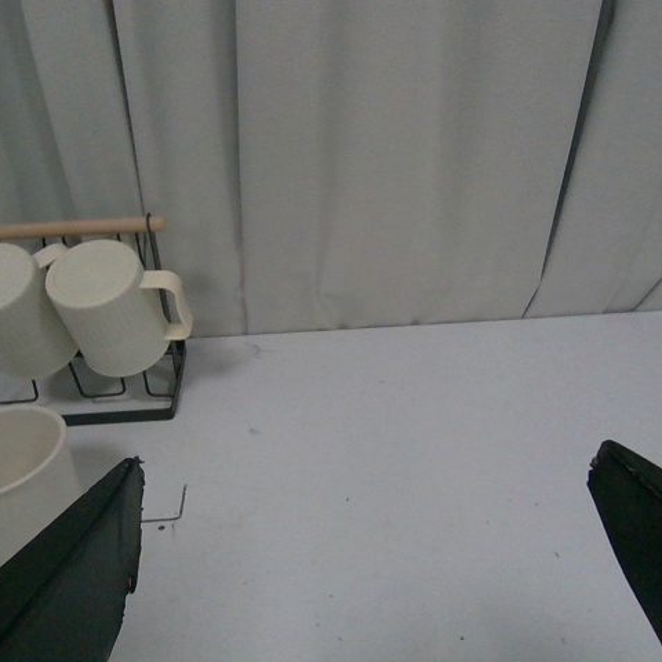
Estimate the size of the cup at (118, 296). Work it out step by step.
Actual size ≈ 11.6 cm
Edge pixels: (87, 243), (156, 360)
Size in pixels = √((156 - 87)² + (360 - 243)²) = 136 px
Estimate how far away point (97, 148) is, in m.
0.506
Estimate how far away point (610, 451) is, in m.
0.094
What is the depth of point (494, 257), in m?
0.615
